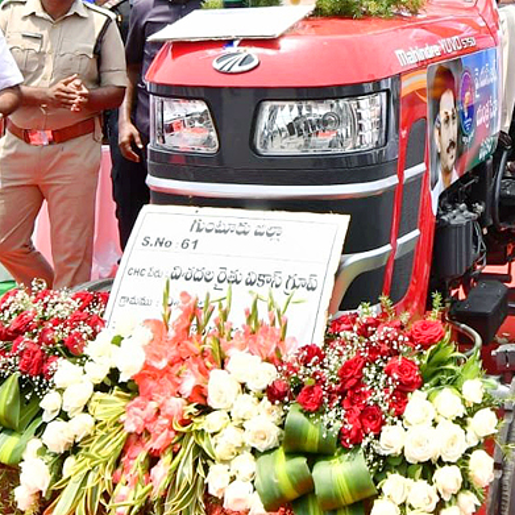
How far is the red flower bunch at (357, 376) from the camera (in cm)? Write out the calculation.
Edges: (433, 316), (347, 447)
Physical span ≈ 31.9 cm
Span in the image = √((433 − 347)² + (447 − 316)²) = 157 px
Focal length ≈ 1150 px
Depth = focal length × physical span ÷ span in the image = 1150 × 31.9 ÷ 157 = 233.7 cm
